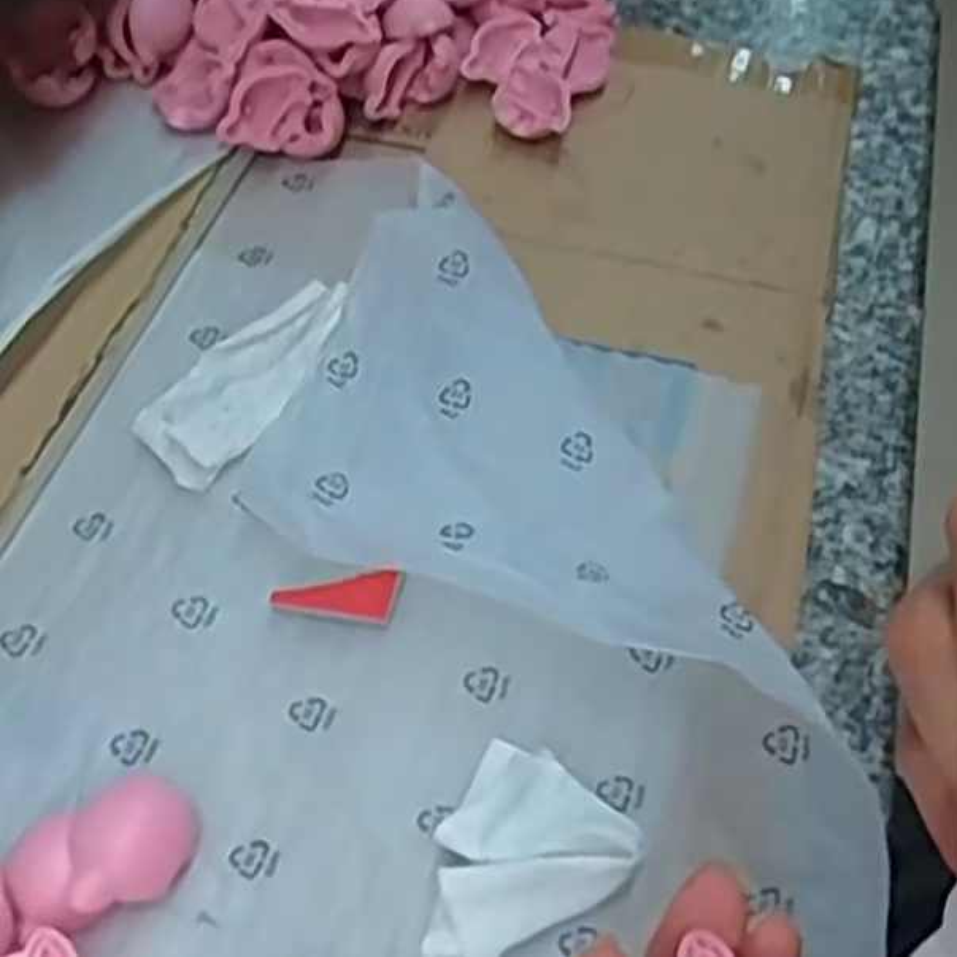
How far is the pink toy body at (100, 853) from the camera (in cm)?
30.3
